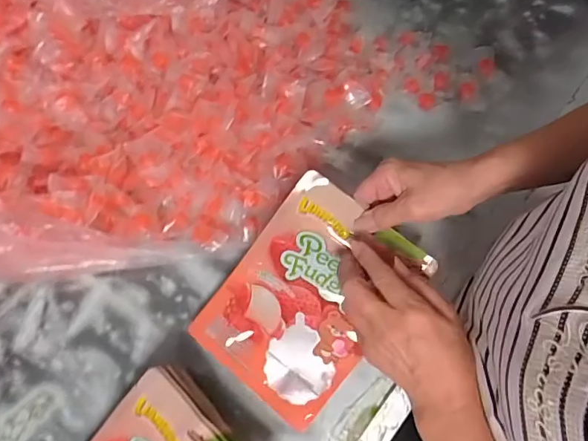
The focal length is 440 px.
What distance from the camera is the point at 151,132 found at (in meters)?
0.524

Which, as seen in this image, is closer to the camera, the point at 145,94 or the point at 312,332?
the point at 312,332

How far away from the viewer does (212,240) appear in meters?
0.486

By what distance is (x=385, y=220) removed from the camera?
0.399 m

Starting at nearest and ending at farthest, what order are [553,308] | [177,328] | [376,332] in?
[553,308] < [376,332] < [177,328]

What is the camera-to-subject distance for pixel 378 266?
1.171ft

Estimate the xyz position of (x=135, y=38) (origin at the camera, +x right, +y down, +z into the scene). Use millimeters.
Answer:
(-198, -229, 553)

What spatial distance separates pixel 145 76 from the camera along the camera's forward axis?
0.562 meters

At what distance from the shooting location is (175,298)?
502mm

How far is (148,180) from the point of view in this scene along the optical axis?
0.525m

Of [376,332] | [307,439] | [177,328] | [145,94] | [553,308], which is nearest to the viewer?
[553,308]

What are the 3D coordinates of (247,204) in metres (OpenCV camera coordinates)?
(-0.050, -0.018, 0.488)

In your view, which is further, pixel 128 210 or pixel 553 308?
pixel 128 210

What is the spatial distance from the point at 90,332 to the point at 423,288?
36.1cm

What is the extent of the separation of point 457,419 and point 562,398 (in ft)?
0.385

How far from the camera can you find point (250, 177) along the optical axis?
1.639 ft

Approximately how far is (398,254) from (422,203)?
0.212 feet

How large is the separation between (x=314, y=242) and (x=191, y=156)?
0.197 meters

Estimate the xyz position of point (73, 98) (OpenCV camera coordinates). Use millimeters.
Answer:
(-266, -150, 546)

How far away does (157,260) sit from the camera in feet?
1.548

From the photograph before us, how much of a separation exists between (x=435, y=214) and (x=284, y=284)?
0.169m

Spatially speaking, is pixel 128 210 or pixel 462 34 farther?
pixel 462 34

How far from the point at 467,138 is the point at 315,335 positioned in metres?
0.303
